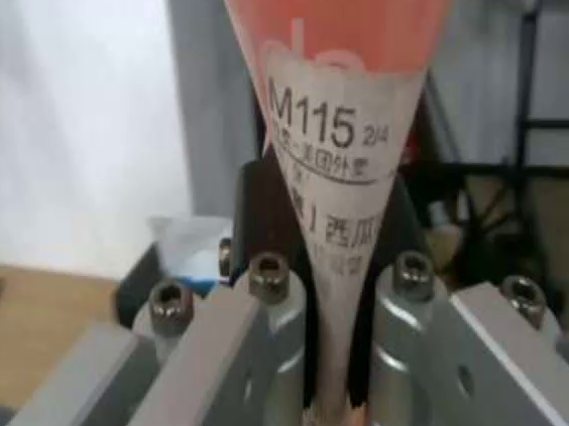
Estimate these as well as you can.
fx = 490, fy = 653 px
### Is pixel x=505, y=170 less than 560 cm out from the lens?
Yes.

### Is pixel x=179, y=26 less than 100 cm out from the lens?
Yes.

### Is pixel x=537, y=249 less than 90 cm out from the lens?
No.

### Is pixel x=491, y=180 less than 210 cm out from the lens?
No.

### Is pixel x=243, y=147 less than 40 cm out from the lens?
No.

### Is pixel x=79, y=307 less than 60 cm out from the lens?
No.

